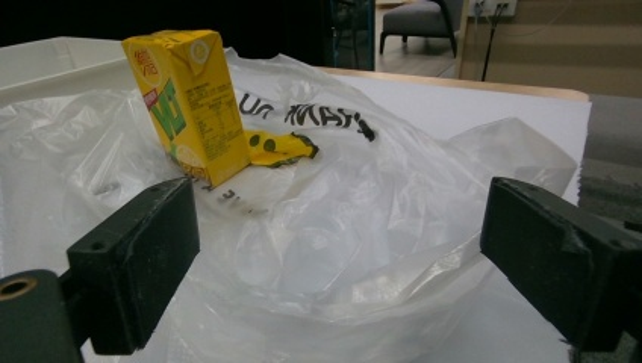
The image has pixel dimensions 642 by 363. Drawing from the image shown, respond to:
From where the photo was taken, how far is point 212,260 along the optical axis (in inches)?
7.11

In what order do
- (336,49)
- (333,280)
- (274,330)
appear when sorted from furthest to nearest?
(336,49), (333,280), (274,330)

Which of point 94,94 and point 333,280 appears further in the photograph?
point 94,94

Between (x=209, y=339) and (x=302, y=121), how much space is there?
0.188 metres

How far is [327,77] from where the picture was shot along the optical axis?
0.261m

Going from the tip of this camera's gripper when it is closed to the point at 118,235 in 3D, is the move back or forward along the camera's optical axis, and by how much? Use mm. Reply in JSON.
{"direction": "back", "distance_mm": 48}

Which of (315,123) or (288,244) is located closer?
(288,244)

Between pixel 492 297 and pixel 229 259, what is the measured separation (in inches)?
5.44

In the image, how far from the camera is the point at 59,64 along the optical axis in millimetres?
515

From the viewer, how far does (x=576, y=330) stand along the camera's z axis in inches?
2.68

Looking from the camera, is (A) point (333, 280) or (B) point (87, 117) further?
(B) point (87, 117)

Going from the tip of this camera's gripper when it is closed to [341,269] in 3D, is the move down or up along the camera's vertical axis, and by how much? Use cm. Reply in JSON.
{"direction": "down", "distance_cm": 3.9}

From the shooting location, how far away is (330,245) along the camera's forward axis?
18.2 cm

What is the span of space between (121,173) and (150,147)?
1.47 inches

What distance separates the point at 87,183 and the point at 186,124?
0.350ft

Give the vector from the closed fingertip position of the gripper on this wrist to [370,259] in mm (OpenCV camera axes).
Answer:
(17, 34, 59)

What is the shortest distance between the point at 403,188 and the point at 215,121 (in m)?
0.141

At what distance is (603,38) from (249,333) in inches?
54.85

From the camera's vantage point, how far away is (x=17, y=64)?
1.575 feet

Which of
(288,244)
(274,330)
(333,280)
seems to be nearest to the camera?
(274,330)

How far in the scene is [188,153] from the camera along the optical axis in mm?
250

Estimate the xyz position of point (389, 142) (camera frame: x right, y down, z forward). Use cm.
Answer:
(4.7, -2.6, 22.1)

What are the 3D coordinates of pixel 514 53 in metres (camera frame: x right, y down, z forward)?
(0.729, -0.480, 1.229)

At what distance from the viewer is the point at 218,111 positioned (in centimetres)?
23.9

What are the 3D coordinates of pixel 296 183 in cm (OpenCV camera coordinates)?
(-1.8, 0.2, 24.2)

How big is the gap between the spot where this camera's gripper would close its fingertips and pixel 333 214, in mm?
95

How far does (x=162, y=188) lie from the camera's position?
0.086m
